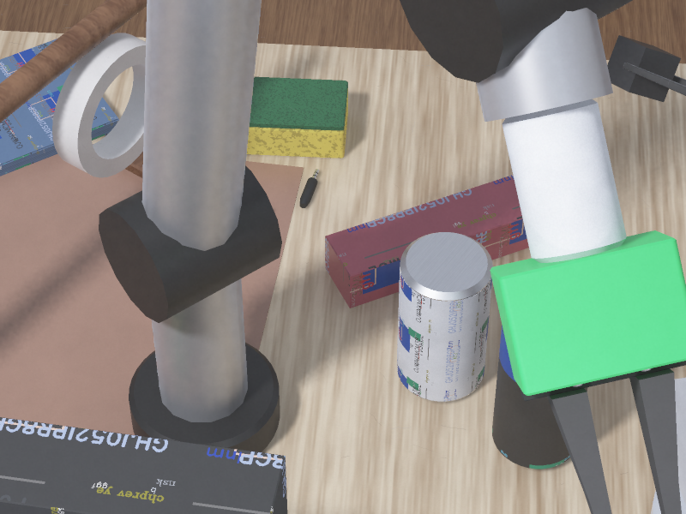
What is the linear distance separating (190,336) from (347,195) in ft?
1.025

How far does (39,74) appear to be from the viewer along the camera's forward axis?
1.295m

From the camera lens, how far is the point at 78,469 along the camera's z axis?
1011mm

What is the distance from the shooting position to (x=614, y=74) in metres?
1.371

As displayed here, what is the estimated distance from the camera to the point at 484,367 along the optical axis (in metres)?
1.412

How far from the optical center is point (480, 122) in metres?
1.596

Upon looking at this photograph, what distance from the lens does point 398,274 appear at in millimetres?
1448

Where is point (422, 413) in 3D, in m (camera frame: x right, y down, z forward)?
(0.059, 0.116, 1.382)

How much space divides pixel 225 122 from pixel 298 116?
45.3 cm

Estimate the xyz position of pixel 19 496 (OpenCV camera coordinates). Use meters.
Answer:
(-0.173, 0.128, 0.999)

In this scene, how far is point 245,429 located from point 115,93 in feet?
1.366

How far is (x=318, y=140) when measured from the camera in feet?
5.087

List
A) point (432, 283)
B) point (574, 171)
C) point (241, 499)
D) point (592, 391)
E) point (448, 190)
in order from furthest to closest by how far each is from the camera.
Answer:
point (448, 190), point (592, 391), point (432, 283), point (241, 499), point (574, 171)

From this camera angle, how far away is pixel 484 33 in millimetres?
875

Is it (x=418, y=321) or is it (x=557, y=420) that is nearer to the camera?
(x=557, y=420)

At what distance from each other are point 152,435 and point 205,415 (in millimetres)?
41

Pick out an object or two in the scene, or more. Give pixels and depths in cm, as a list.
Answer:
- cube (643, 61): 135.0 cm

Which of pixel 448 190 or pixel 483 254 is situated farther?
pixel 448 190
